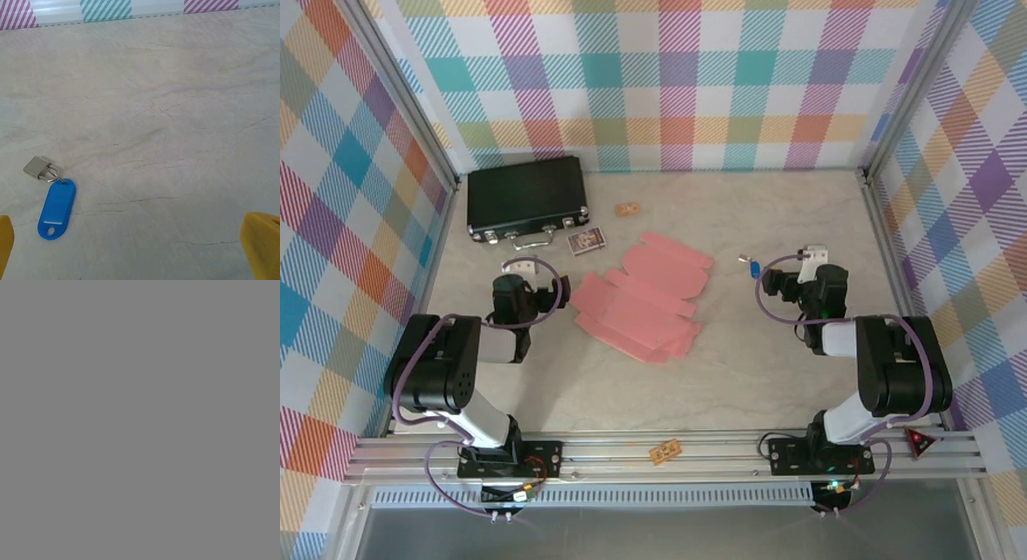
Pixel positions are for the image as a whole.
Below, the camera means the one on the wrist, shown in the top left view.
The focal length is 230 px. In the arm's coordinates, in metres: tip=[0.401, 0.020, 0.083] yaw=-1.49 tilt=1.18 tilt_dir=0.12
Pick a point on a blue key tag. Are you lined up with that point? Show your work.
Blue key tag: at (57, 208)
Where the gripper would land if lowered straight down: (137, 268)
Gap right in the image ≈ -0.059 m
Gap up in the image ≈ 0.041 m
Image right, in the arm's axes = (cos(yaw), sin(yaw)) = (cos(-1.49), sin(-1.49)) = (0.081, -0.997)
Image up, in the arm's axes = (-sin(yaw), cos(yaw)) = (0.997, 0.081)
Move = gap right × image right + gap up × image up = -0.059 × (0.081, -0.997) + 0.041 × (0.997, 0.081) = (0.036, 0.062) m
New position = tip + move = (0.401, 0.020) + (0.036, 0.062) = (0.437, 0.082) m
Distance to move = √(0.036² + 0.062²) = 0.072 m
Lined up (within 0.02 m)? 0.072 ≥ 0.02, so no
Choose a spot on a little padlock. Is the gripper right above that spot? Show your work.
Little padlock: at (39, 168)
Where the gripper would land if lowered straight down: (137, 268)
Gap right in the image ≈ -0.082 m
Gap up in the image ≈ 0.078 m
Image right, in the arm's axes = (cos(yaw), sin(yaw)) = (cos(-1.49), sin(-1.49)) = (0.081, -0.997)
Image up, in the arm's axes = (-sin(yaw), cos(yaw)) = (0.997, 0.081)
Move = gap right × image right + gap up × image up = -0.082 × (0.081, -0.997) + 0.078 × (0.997, 0.081) = (0.071, 0.088) m
New position = tip + move = (0.401, 0.020) + (0.071, 0.088) = (0.472, 0.108) m
Distance to move = √(0.071² + 0.088²) = 0.113 m
Lined up (within 0.02 m)? 0.113 ≥ 0.02, so no
